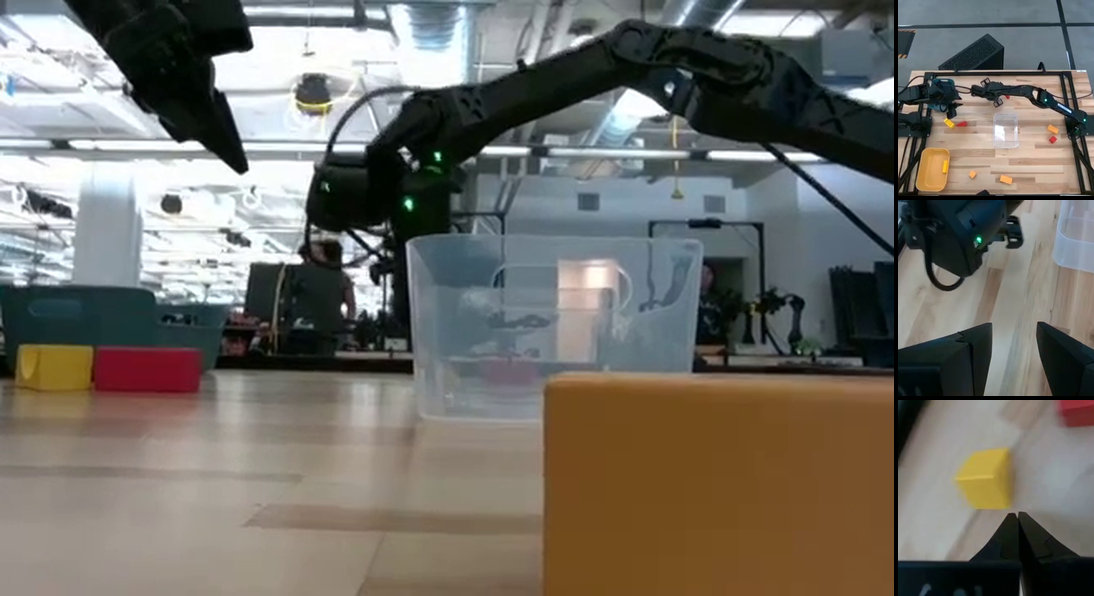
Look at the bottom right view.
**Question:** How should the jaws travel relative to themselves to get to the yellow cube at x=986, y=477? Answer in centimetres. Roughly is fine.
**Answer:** left 2 cm, up 2 cm, forward 2 cm

